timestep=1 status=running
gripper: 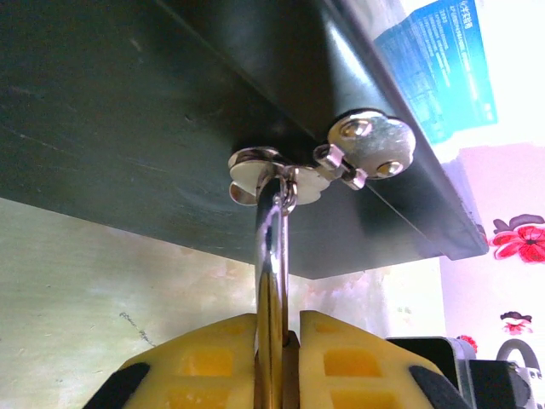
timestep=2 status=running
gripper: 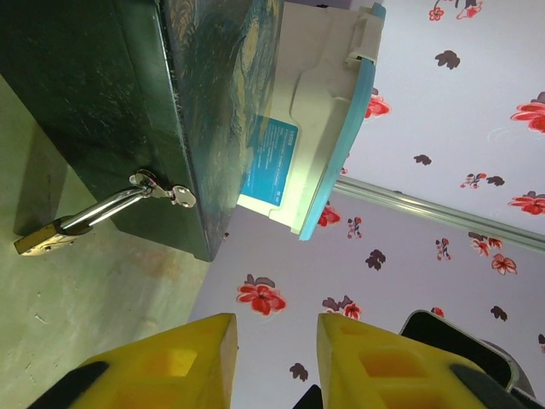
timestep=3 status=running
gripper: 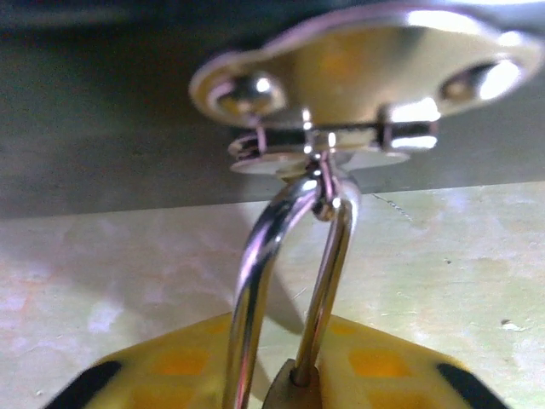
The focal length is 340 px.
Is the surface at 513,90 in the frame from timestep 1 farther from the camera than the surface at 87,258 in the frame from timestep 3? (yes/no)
Yes

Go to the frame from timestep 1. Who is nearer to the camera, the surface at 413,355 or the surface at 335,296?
The surface at 413,355

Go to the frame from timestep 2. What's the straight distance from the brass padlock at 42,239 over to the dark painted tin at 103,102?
86 mm

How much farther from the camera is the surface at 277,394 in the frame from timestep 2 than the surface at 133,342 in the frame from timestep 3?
614 mm

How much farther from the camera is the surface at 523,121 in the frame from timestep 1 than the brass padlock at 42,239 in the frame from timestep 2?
162 mm

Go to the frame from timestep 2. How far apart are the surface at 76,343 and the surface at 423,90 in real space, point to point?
674 mm

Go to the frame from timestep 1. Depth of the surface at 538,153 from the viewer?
588 mm

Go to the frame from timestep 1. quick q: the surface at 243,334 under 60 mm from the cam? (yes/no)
No

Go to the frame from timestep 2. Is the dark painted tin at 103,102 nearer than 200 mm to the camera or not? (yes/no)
Yes

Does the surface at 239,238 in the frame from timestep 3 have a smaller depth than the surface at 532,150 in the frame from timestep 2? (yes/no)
Yes

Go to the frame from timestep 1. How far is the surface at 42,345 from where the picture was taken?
102 mm

